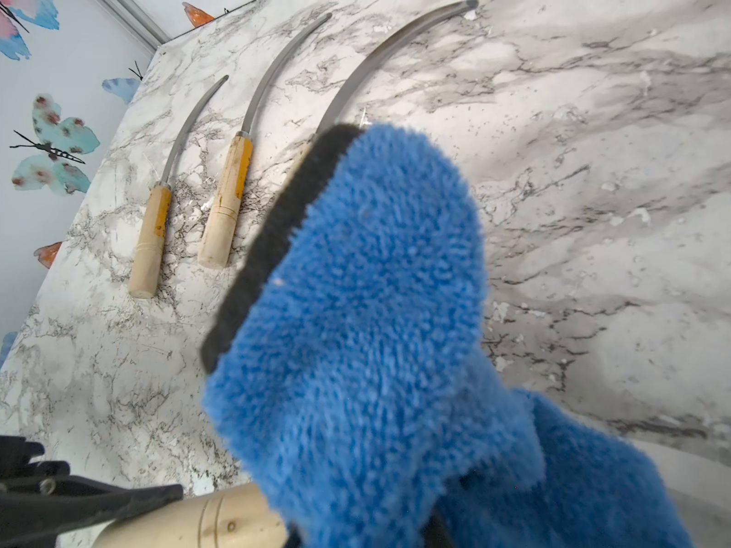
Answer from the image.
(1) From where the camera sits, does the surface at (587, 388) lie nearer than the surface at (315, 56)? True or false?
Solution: true
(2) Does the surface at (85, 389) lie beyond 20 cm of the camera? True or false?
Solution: true
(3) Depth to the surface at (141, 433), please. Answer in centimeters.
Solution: 26.2
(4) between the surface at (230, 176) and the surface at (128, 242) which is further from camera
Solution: surface at (128, 242)
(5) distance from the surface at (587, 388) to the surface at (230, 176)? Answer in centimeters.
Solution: 30.4
